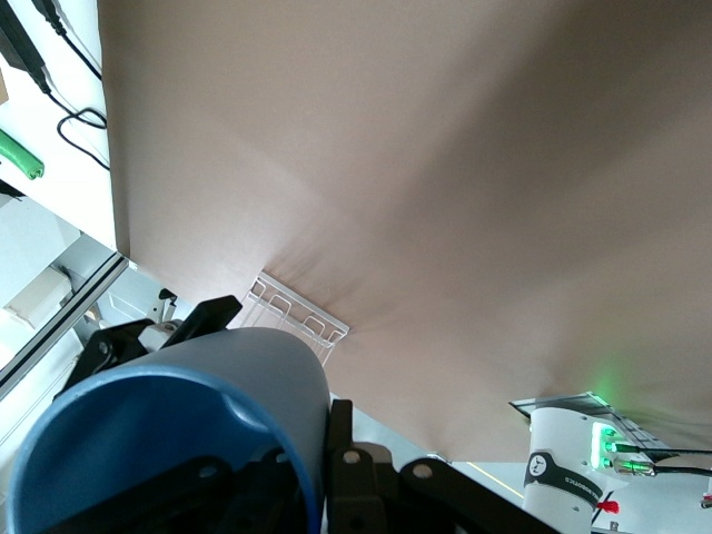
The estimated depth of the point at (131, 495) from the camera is 4.0 in.
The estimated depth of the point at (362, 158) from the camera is 21.4 in.
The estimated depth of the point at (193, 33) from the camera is 20.0 in.
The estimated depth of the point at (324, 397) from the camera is 6.1 in.
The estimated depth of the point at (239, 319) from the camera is 45.5 in.
